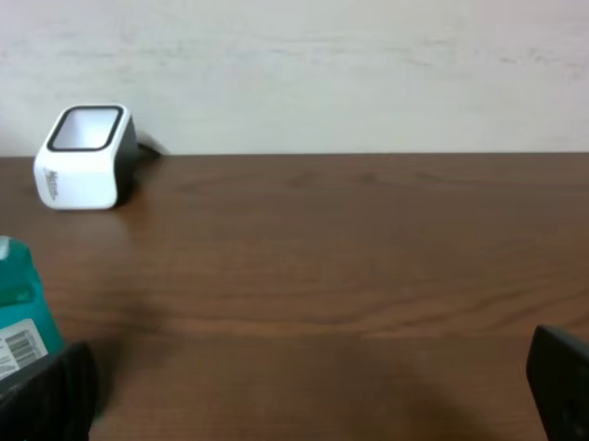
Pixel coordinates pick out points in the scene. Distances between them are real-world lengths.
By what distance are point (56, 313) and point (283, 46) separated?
38.8 cm

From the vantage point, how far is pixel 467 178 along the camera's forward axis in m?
0.530

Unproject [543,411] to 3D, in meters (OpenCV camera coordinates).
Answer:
(0.053, 0.041, 0.090)

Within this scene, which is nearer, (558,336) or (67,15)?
(558,336)

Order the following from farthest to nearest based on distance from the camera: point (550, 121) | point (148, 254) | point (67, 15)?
1. point (550, 121)
2. point (67, 15)
3. point (148, 254)

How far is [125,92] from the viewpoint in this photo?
0.564 meters

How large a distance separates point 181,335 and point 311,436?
0.124 m

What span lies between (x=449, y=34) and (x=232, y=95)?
0.927 feet

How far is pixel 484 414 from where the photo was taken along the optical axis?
0.259 m

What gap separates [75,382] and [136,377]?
0.220m

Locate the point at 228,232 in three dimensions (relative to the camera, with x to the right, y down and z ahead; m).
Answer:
(-0.066, 0.012, 0.435)

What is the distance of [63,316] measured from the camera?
33.8 cm

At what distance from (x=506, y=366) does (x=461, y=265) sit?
0.112 metres

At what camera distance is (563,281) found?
0.361 m

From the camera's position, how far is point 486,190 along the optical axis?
1.648 ft

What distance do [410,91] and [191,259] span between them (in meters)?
0.355

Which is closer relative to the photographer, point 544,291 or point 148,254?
point 544,291

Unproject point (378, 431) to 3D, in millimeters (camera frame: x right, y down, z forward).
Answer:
(50, 124, 251)

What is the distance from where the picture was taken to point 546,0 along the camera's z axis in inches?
19.42

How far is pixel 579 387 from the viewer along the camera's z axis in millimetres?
78

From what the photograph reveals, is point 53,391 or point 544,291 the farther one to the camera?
point 544,291

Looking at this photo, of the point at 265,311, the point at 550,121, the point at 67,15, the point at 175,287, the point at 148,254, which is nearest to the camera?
the point at 265,311

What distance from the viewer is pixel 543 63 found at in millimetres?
530
